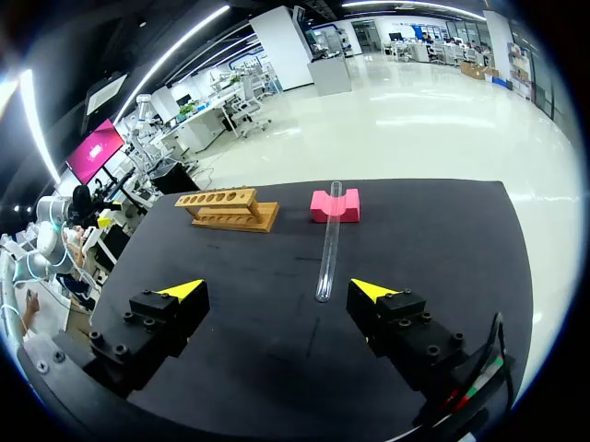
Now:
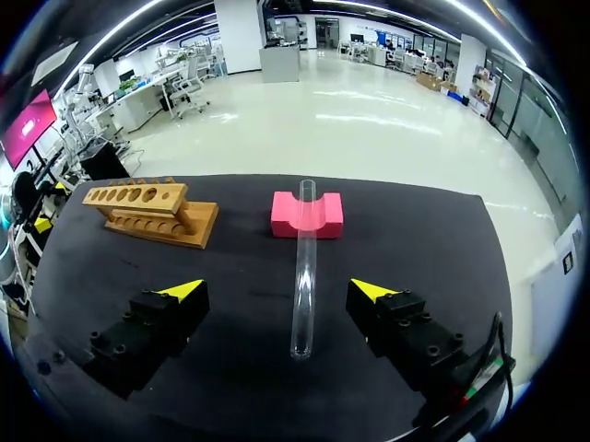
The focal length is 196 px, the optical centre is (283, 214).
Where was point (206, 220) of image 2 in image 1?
[270, 213]
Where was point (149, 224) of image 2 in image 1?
[229, 219]
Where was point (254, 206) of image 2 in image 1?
[304, 203]
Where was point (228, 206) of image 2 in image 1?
[285, 204]
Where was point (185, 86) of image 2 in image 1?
[244, 106]
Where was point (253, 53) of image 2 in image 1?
[303, 68]
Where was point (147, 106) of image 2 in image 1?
[210, 127]
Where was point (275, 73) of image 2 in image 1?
[327, 84]
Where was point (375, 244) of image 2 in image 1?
[388, 225]
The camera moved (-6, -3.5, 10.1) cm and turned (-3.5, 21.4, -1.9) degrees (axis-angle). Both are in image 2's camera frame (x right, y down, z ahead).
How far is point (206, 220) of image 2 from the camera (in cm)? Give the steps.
Same point in image 1: (270, 213)
Lens distortion: small
Without the rotation = (270, 213) rotated by (3.5, -21.4, 1.9) degrees = (191, 198)
Shift in y = 198 - 220 = -22 px
Pixels from centre = 198 - 214 = -16 px
Depth = (focal length * move down - pixels from centre * move ahead) / shift = (196 * (-3.5) - (-16) * 10.1) / (-22) = (-686 - (-161.6)) / (-22) = -524.4 / (-22) = 23.8 cm
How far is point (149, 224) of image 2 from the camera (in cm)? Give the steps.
Same point in image 1: (229, 219)
Lens distortion: too large to triangulate
Estimated depth ~ 24.9 cm
